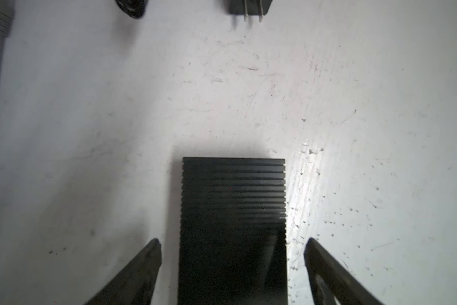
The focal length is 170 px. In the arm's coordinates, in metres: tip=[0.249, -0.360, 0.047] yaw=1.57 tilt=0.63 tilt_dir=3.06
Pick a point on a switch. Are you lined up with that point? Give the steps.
Switch: at (233, 210)
Where the gripper would land if lowered vertically: (229, 241)
Gap right in the image: about 0.003 m
Gap up in the image: about 0.016 m
Image right, in the arm's axes = (cos(yaw), sin(yaw)) = (cos(1.57), sin(1.57)) = (0.001, 1.000)
Image up, in the arm's axes = (-sin(yaw), cos(yaw)) = (-1.000, 0.001)
Move = gap right * image right + gap up * image up = 0.003 * (0.001, 1.000) + 0.016 * (-1.000, 0.001) = (-0.016, 0.003) m
Target = tip + move = (0.249, -0.360) + (-0.016, 0.003) = (0.233, -0.357) m
Length of the move = sqrt((-0.016)^2 + 0.003^2) = 0.016 m
Lined up (within 0.02 m)? 0.016 < 0.02, so yes
